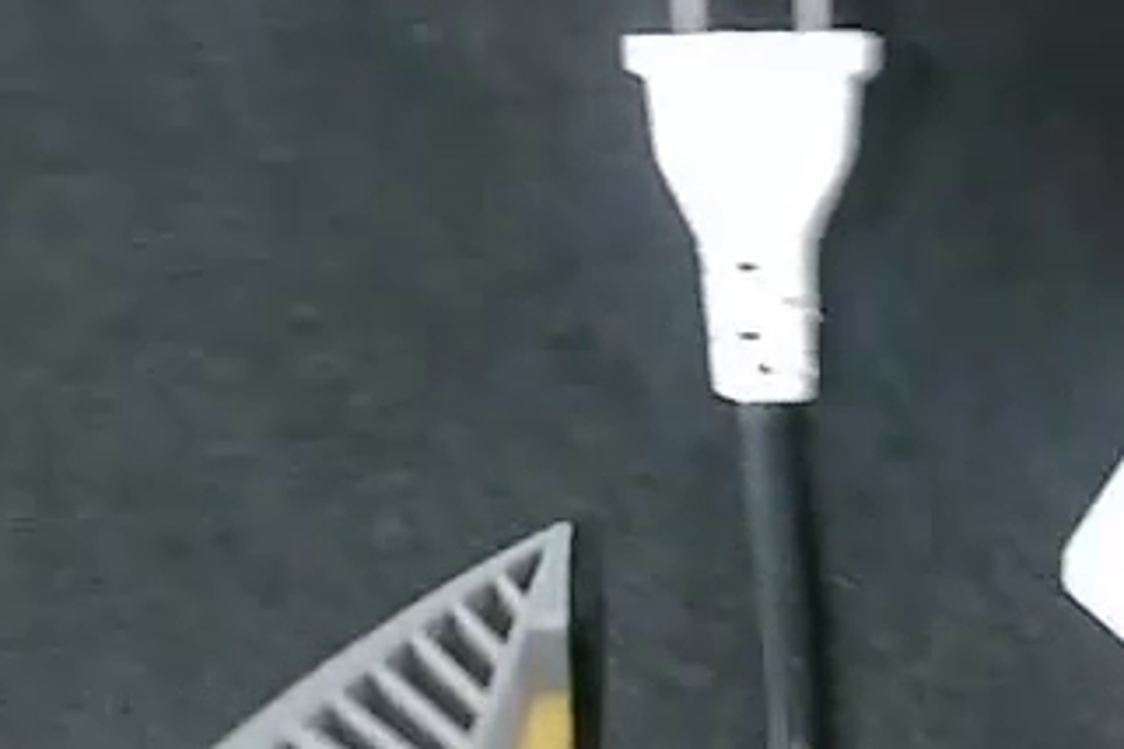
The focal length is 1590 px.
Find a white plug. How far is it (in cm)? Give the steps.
Position in the image: (751, 106)
Edges: (653, 141), (856, 141)
Apparent span = 856 − 653 = 203 px
True span ≈ 2.1 cm
Depth = focal length × true span ÷ apparent span = 1590 × 2.1 ÷ 203 = 16.4 cm
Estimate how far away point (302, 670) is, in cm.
18.8
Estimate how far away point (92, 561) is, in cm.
19.3
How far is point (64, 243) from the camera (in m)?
0.189
